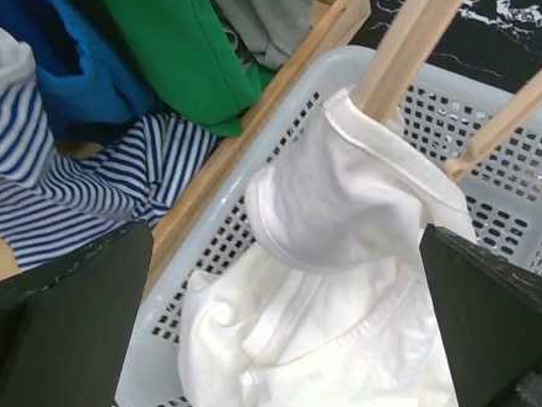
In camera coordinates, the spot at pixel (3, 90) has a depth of 231 mm.
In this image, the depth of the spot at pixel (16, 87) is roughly 239 mm.
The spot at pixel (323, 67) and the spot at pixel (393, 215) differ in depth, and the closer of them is the spot at pixel (393, 215).
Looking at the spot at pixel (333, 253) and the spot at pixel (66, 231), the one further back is the spot at pixel (66, 231).
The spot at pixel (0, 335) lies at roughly 76 mm from the camera.
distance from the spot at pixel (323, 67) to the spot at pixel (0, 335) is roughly 376 mm
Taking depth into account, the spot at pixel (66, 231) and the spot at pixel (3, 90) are 279 mm apart.
